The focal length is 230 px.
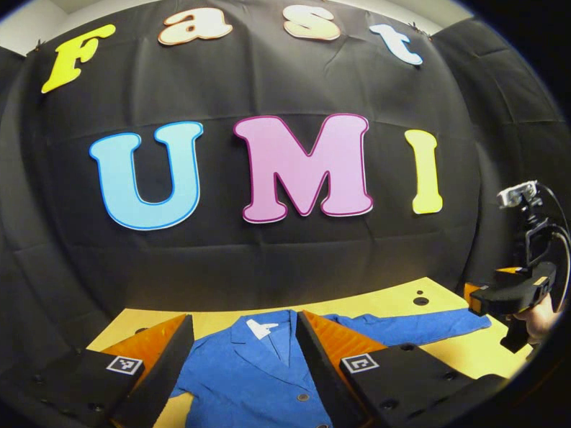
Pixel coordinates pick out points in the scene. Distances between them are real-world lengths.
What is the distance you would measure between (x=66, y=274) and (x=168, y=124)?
69.8 centimetres

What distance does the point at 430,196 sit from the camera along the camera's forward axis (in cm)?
67.4

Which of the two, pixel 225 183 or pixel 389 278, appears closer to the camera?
pixel 225 183

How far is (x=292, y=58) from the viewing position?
0.525m

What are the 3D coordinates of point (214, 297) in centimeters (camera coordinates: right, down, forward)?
(-20.3, 28.6, 62.4)

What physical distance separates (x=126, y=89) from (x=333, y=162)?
2.108ft

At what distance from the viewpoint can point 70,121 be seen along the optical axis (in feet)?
1.382

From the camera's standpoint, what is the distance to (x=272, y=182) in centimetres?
57.9

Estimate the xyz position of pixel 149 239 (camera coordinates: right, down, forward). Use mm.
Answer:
(-370, 79, 549)

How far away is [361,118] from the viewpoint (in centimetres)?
58.2

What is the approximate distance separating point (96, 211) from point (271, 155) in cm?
53.5

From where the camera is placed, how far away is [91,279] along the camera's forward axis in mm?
541

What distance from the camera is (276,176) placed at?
583 millimetres

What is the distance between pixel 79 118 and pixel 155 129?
296 mm

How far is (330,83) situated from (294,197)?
1.287ft

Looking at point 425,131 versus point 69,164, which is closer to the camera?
point 69,164

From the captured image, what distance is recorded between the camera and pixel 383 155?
0.616 m

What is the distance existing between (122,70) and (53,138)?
34.1 cm

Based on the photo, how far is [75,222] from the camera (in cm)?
48.7

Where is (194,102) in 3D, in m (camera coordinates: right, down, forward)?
(-0.226, -0.340, 0.508)

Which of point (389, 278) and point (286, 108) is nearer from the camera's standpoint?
point (286, 108)
